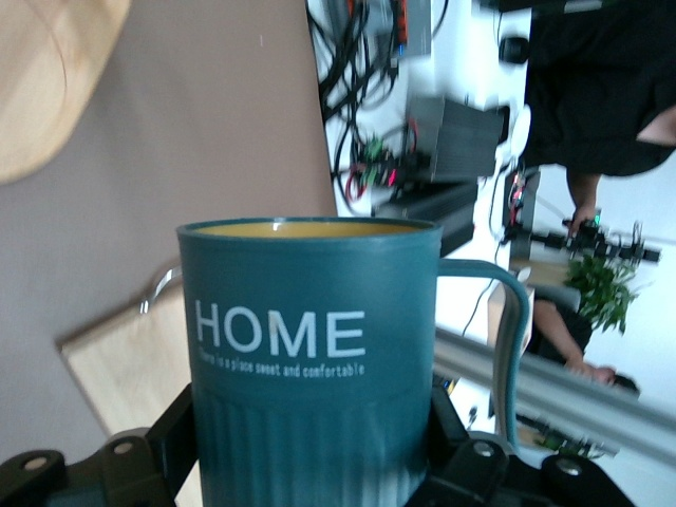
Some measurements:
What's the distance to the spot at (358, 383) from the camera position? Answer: 10.1 cm
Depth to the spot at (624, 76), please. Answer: 120.9 cm
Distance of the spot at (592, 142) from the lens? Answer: 136.3 cm
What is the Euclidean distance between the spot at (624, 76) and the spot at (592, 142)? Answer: 21.6 cm
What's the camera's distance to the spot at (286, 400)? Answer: 10.0 cm
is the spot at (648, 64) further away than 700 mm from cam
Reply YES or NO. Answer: YES
